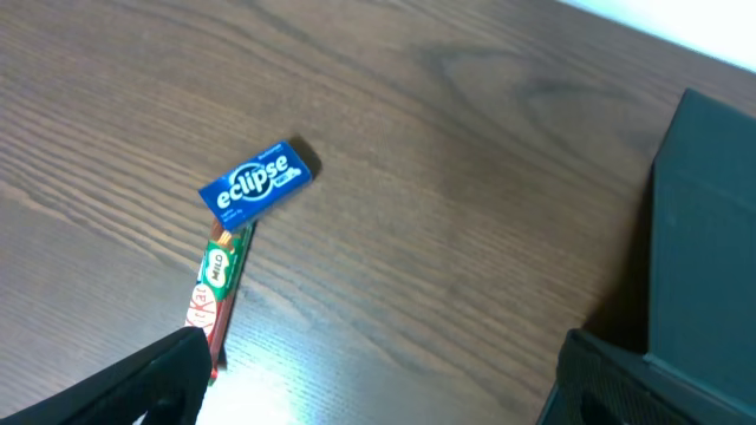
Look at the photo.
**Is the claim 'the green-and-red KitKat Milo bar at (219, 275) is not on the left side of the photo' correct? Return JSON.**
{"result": "no"}

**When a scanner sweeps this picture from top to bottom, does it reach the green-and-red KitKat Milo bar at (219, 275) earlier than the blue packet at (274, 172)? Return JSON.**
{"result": "no"}

